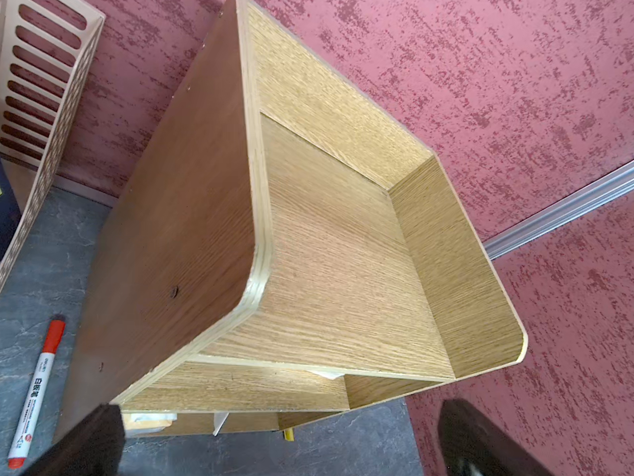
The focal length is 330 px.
[request] Could you figure out which of the oak shelf at pixel (324, 242) and pixel (199, 92) is farther away?
[reply] The oak shelf at pixel (324, 242) is further away.
[request] Is pixel (92, 152) nearer to the point the photo was taken from than the red-capped marker at pixel (37, 392)?
[reply] No.
[request] Quick one: depth of pixel (448, 256) (millimetres)?
[reply] Maybe 418 millimeters.
[request] Depth of pixel (404, 112) from the viewer (millimetres)?
[reply] 520 millimeters, roughly.
[request] Check which of pixel (122, 330) and pixel (502, 409) is farther from the camera.
[reply] That would be pixel (502, 409).
[request] Calculate the distance from the oak shelf at pixel (324, 242) to the red-capped marker at pixel (37, 392). Measure in millimetres.
[reply] They're about 359 millimeters apart.
[request] Estimate depth: pixel (338, 46). Measure in millimetres.
[reply] 424 millimeters.
